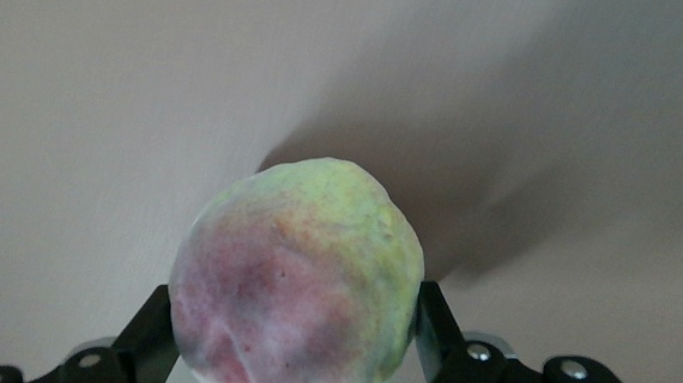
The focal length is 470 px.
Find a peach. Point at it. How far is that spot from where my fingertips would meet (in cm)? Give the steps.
Where the fingertips would meet: pixel (298, 297), depth ≈ 16.4 cm
Peach: pixel (297, 271), depth ≈ 11.7 cm
Forward = object depth - fingertip depth = 11.7 - 16.4 = -4.7 cm
Right of the fingertips ≈ 0.3 cm
Down from the fingertips ≈ -2.4 cm
Distance = √(forward² + right² + down²) = √((-4.7)² + 0.3² + (-2.4)²) = 5.3 cm
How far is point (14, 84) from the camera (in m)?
0.201
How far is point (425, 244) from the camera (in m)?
0.168
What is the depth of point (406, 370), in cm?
17.3
